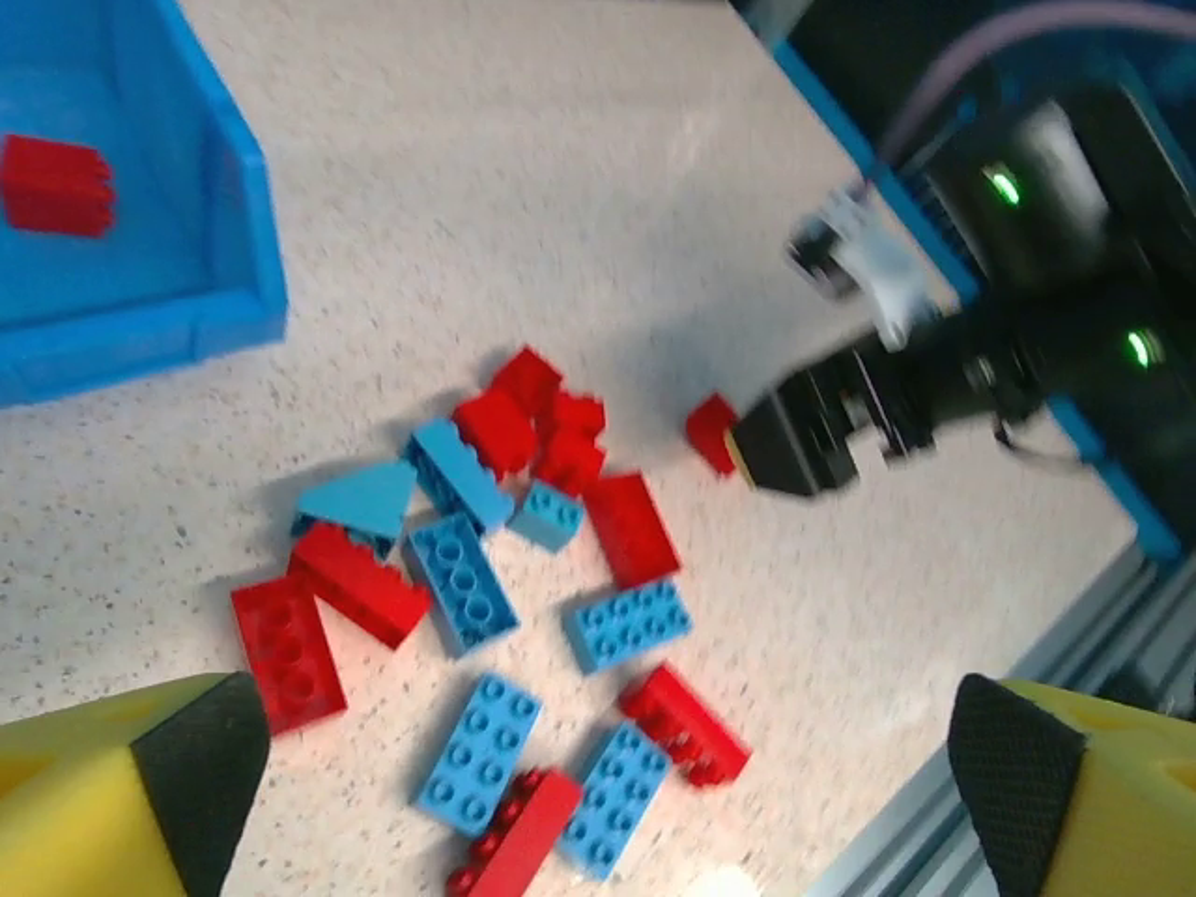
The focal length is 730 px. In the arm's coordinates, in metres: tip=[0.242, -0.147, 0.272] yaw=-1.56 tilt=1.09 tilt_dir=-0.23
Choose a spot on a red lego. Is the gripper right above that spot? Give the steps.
Red lego: pixel (509, 854)
Where the gripper would land: (340, 841)
Offset right in the picture ≈ 0.063 m
Offset up in the picture ≈ -0.004 m
Picture right, in the arm's axes = (cos(yaw), sin(yaw)) = (cos(-1.56), sin(-1.56)) = (0.011, -1.000)
Picture up, in the arm's axes = (-sin(yaw), cos(yaw)) = (1.000, 0.011)
Move = offset right · picture right + offset up · picture up = 0.063 · (0.011, -1.000) + (-0.004) · (1.000, 0.011) = (-0.003, -0.063) m
New position = tip + move = (0.242, -0.147) + (-0.003, -0.063) = (0.239, -0.210) m
Distance to move = √((-0.003)² + (-0.063)²) = 0.063 m
Lined up (within 0.02 m)? 0.063 ≥ 0.02, so no
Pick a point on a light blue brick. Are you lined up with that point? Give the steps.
Light blue brick: pixel (625, 774)
Where the gripper would land: (340, 841)
Offset right in the picture ≈ 0.120 m
Offset up in the picture ≈ 0.033 m
Picture right, in the arm's axes = (cos(yaw), sin(yaw)) = (cos(-1.56), sin(-1.56)) = (0.011, -1.000)
Picture up, in the arm's axes = (-sin(yaw), cos(yaw)) = (1.000, 0.011)
Move = offset right · picture right + offset up · picture up = 0.120 · (0.011, -1.000) + 0.033 · (1.000, 0.011) = (0.034, -0.120) m
New position = tip + move = (0.242, -0.147) + (0.034, -0.120) = (0.276, -0.267) m
Distance to move = √(0.034² + (-0.120)²) = 0.125 m
Lined up (within 0.02 m)? 0.125 ≥ 0.02, so no
